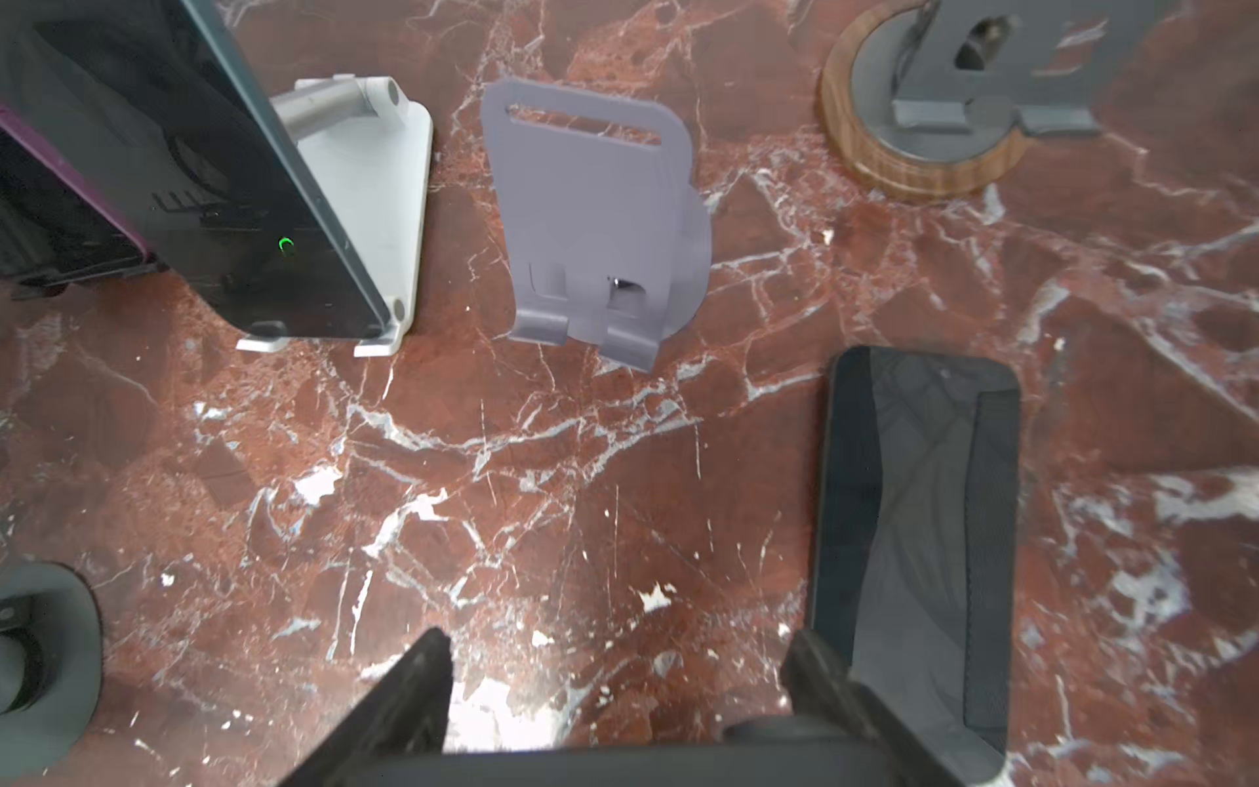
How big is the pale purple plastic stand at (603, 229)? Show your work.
Actual span ≈ 8.5 cm
Endpoints: (585, 89), (621, 365)
Span in the image = √((621 − 585)² + (365 − 89)²) = 278 px
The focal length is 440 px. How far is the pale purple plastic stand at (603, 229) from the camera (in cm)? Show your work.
Distance = focal length × actual span ÷ span in the image = 440 × 8.5 ÷ 278 = 13.5 cm
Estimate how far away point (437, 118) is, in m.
0.223
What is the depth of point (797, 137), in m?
0.207
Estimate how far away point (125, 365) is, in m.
0.217
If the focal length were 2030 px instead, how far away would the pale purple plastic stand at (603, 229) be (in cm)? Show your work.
Distance = focal length × actual span ÷ span in the image = 2030 × 8.5 ÷ 278 = 62.1 cm
